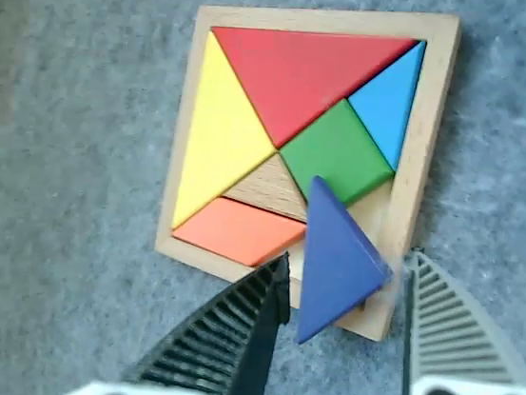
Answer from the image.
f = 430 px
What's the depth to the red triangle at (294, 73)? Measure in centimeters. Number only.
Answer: 17.8
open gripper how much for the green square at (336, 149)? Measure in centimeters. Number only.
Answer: 3.5
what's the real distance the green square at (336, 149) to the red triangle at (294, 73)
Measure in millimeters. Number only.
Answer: 38
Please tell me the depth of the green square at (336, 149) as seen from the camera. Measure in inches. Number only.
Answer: 6.6
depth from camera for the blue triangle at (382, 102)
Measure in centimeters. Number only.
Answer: 16.1
